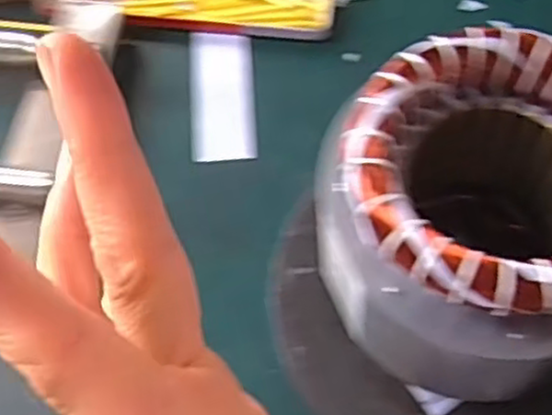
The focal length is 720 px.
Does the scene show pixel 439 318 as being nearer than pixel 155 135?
Yes

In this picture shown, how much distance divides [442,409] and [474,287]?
128mm

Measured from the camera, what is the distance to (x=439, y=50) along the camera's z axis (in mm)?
306

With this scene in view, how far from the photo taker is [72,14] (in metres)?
0.481

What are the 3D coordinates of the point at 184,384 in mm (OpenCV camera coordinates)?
(-18, 35, 150)

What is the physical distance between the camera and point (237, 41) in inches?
19.53

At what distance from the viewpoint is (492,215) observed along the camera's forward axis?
0.400m

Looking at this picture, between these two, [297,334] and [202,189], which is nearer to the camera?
[297,334]

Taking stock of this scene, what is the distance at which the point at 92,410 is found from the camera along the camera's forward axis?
0.454 feet

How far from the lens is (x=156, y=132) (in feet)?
1.546

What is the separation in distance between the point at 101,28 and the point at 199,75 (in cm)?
6.7

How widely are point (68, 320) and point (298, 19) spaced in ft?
1.270

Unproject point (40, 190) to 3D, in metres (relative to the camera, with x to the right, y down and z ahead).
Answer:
(-0.129, -0.010, 0.414)

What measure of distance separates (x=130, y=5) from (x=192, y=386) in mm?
402

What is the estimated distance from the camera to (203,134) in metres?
0.460

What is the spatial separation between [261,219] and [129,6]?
0.570 ft

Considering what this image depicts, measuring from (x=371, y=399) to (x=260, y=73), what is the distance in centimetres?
22.8

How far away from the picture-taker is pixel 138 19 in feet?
1.605

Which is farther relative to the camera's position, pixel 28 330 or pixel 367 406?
pixel 367 406

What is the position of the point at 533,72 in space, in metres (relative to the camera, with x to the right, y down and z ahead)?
(0.113, -0.060, 0.307)

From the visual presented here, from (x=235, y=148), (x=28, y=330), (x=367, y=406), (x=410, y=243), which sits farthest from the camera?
(x=235, y=148)

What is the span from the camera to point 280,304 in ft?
1.309

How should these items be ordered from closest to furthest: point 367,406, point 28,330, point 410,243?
point 28,330
point 410,243
point 367,406
